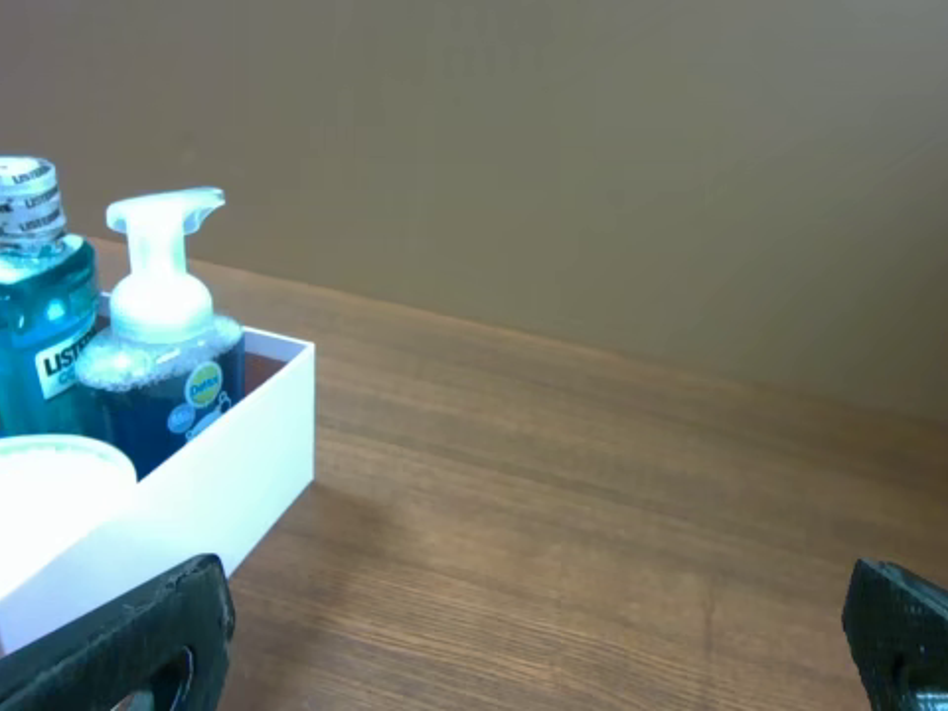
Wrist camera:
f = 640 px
Prompt: If the gripper moves 50 cm in the direction it points, is it still short of the teal bottle at [28, 295], or not? Reply YES or NO.
Response: NO

Prompt: Side offset from my fingertips to the teal bottle at [28, 295]?
Response: I need to move sideways to line up with the teal bottle at [28, 295], and the move is 23.1 cm to the left.

